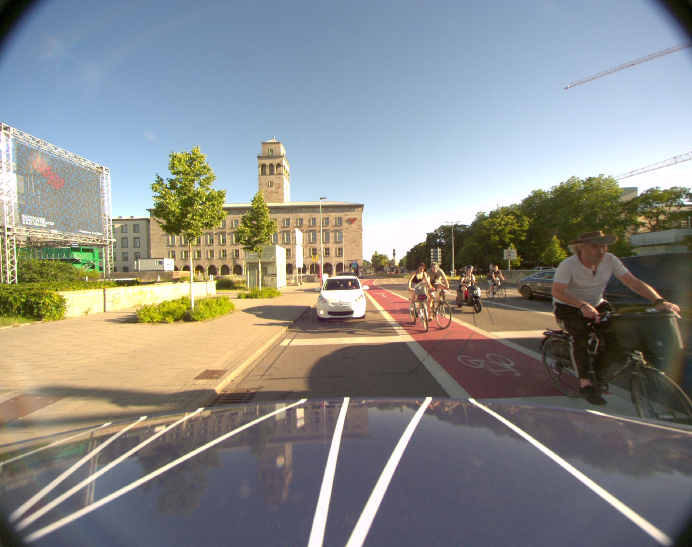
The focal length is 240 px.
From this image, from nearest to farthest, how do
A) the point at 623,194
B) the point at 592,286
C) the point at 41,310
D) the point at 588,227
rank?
the point at 592,286 → the point at 41,310 → the point at 588,227 → the point at 623,194

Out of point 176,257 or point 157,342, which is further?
point 176,257

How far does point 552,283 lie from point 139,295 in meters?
14.5

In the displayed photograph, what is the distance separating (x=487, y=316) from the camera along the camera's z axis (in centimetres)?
827

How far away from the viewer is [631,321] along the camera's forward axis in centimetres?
223

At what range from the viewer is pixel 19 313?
7.67 m

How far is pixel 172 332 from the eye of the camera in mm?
6868

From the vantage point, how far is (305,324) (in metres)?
8.25

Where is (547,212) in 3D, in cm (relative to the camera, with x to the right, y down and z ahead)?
(5592, -1780, 6797)

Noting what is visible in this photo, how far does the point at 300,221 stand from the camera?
66946 mm

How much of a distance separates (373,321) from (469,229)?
83.4 meters

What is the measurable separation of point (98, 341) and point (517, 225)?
73.1 meters

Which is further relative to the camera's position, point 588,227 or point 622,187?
point 622,187

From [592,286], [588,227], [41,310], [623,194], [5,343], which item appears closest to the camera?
[592,286]

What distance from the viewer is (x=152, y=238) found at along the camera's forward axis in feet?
220

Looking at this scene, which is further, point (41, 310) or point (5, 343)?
point (41, 310)

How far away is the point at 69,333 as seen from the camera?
6.71 meters

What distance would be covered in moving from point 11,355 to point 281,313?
260 inches

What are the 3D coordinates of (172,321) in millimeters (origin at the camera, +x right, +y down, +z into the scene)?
(-5502, 1415, 7663)

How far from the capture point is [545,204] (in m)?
68.9

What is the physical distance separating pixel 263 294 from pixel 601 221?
81.9 meters

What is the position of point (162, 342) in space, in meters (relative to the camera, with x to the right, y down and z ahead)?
(-4.49, 1.60, 5.90)

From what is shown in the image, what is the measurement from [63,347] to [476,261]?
7838 cm
